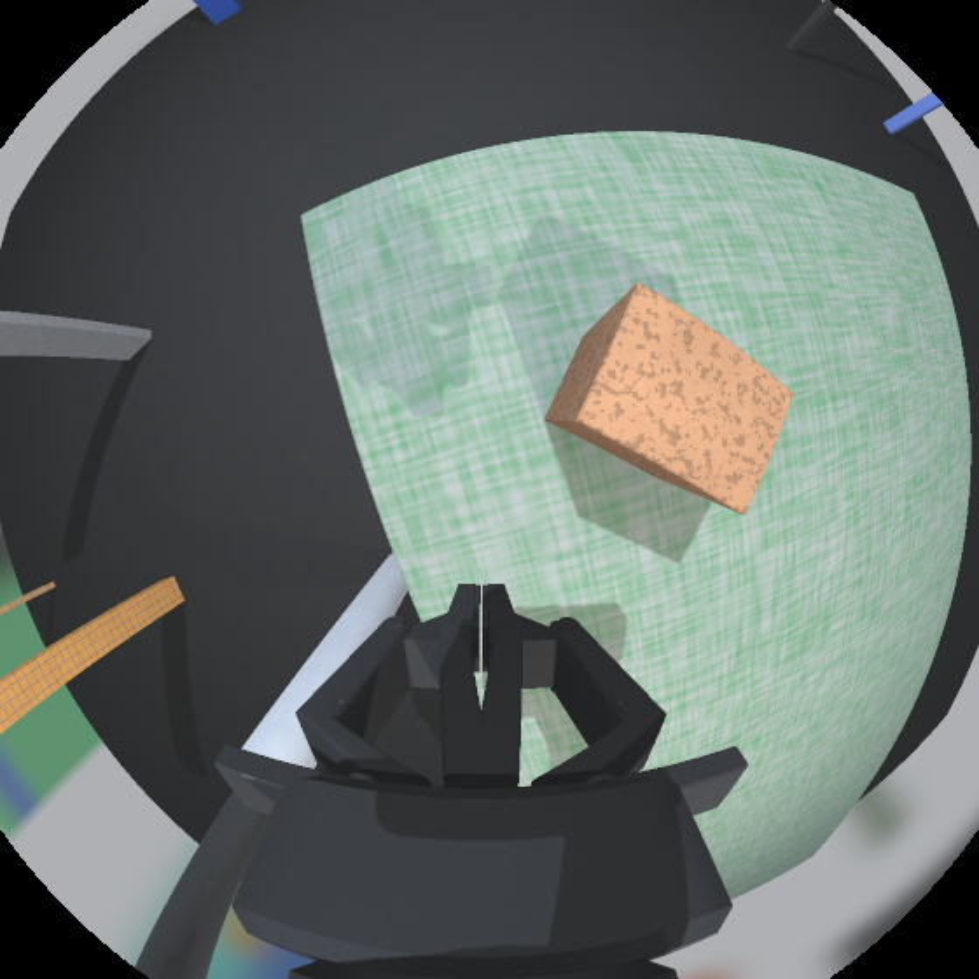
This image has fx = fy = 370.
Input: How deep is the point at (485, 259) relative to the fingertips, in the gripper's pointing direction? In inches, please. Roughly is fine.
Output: Roughly 4 inches
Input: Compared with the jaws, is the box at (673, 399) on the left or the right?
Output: Right
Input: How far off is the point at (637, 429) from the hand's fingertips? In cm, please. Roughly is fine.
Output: Roughly 8 centimeters
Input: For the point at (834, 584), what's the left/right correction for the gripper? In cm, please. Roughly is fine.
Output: Right: 32 centimeters
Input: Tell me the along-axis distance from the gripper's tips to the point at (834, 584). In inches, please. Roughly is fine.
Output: Roughly 4 inches
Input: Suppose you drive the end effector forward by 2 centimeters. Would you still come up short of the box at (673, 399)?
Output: No
